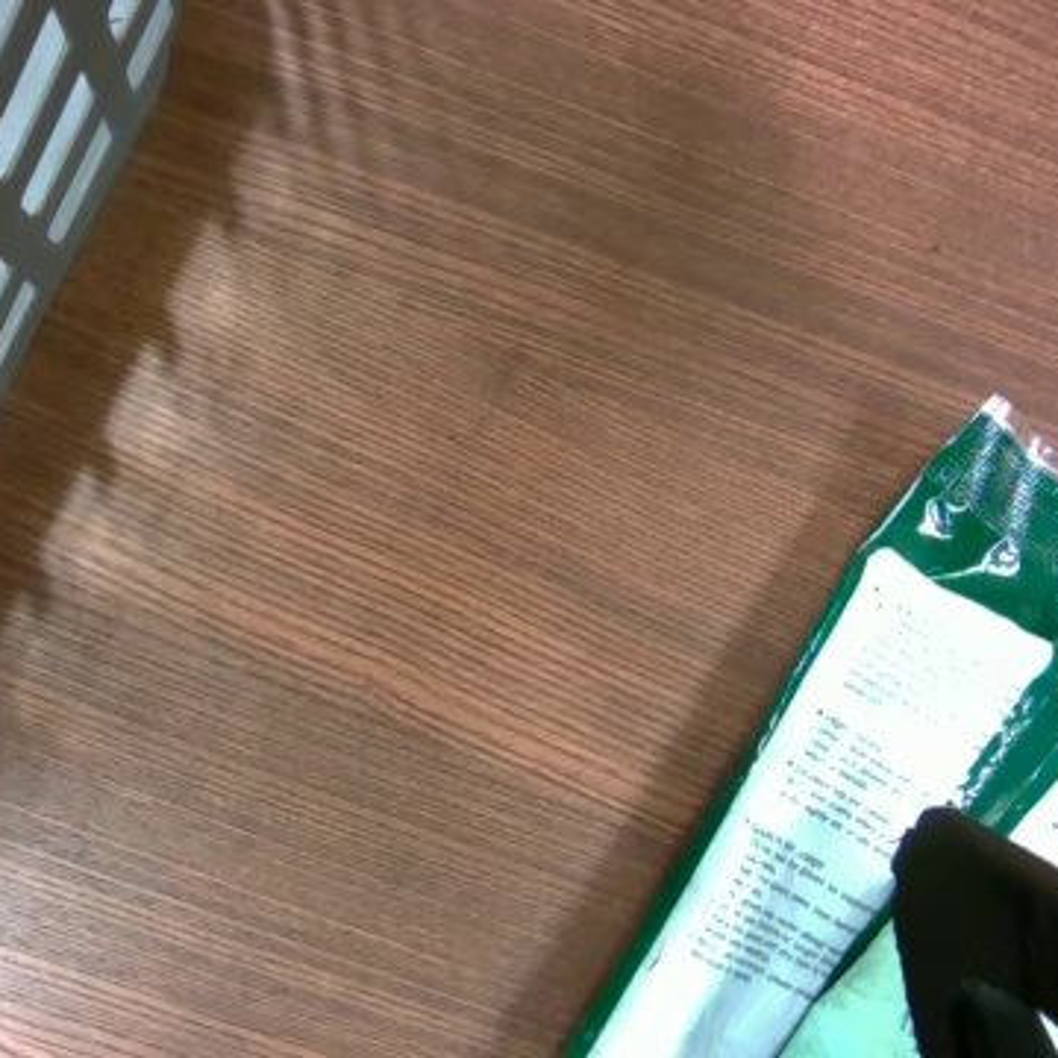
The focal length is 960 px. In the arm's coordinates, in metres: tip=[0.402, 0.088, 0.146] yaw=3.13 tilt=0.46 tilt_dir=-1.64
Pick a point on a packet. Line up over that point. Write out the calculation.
Packet: at (1047, 680)
Where the gripper would land: (380, 662)
Error right in the image ≈ 0.173 m
Error up in the image ≈ -0.002 m
Image right, in the arm's axes = (cos(yaw), sin(yaw)) = (cos(3.13), sin(3.13)) = (-1.000, 0.012)
Image up, in the arm's axes = (-sin(yaw), cos(yaw)) = (-0.012, -1.000)
Move = error right * image right + error up * image up = 0.173 * (-1.000, 0.012) + (-0.002) * (-0.012, -1.000) = (-0.173, 0.004) m
Goal = tip + move = (0.402, 0.088) + (-0.173, 0.004) = (0.229, 0.092) m
Distance to move = sqrt((-0.173)^2 + 0.004^2) = 0.173 m
Lined up to begin with (within 0.02 m)? 0.173 >= 0.02, so no
